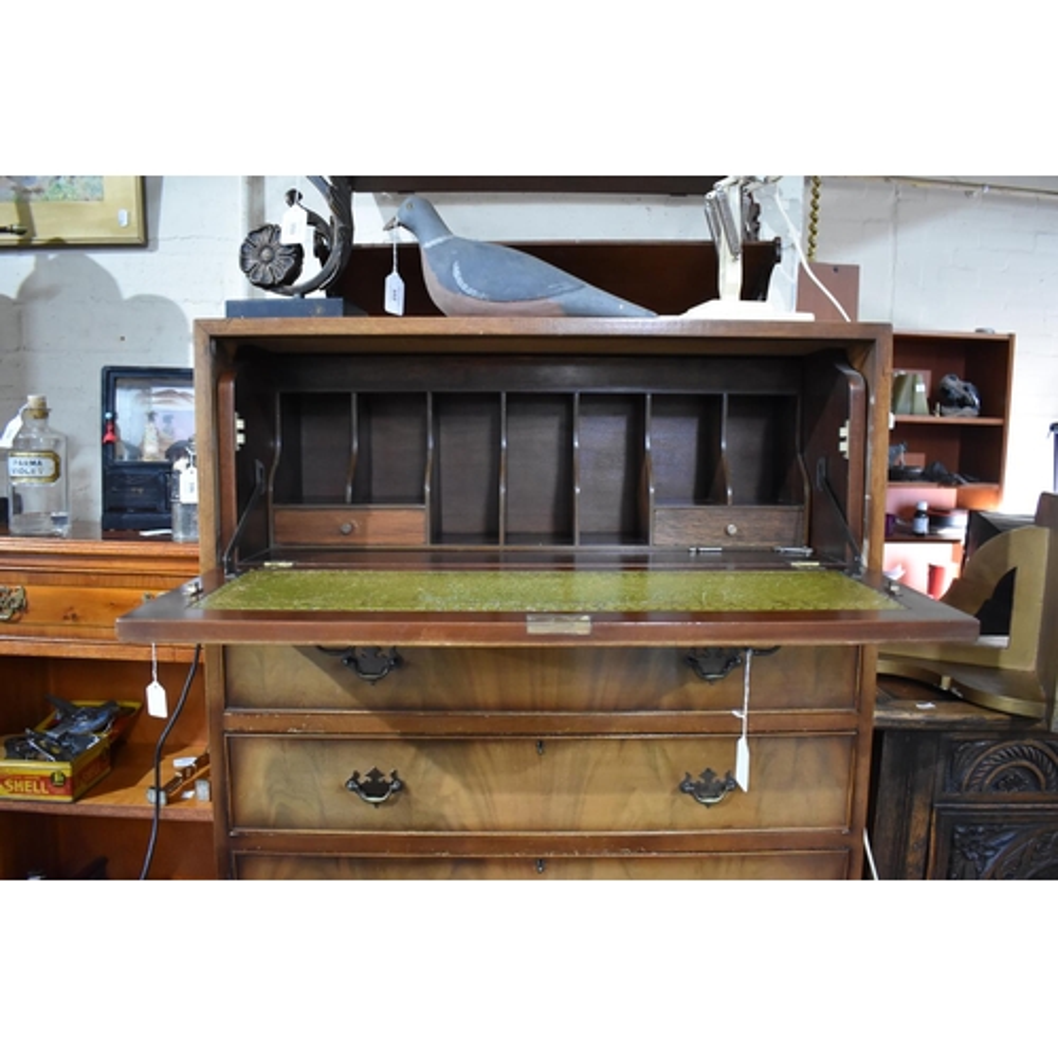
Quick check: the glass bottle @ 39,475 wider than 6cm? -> yes
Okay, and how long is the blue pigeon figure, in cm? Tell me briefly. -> Estimated 30.3cm.
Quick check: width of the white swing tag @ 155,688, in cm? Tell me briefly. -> roughly 1.7cm
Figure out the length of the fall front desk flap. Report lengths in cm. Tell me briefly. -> Around 75.4cm, longest side.
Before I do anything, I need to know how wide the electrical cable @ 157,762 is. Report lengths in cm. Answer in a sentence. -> My estimate is 0.6cm.
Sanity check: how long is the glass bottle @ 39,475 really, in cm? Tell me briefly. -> 19.2cm.
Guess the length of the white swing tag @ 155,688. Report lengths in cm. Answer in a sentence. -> I make the white swing tag @ 155,688 about 7.2cm.
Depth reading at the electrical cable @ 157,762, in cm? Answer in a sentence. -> The electrical cable @ 157,762 sits about 105.0cm away.
